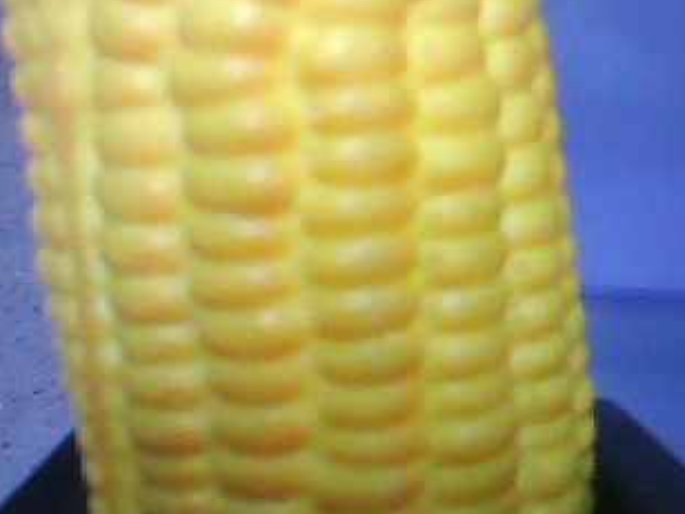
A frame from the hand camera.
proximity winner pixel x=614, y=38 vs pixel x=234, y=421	pixel x=234, y=421
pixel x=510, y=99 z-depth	85 millimetres
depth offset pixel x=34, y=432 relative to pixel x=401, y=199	300 millimetres
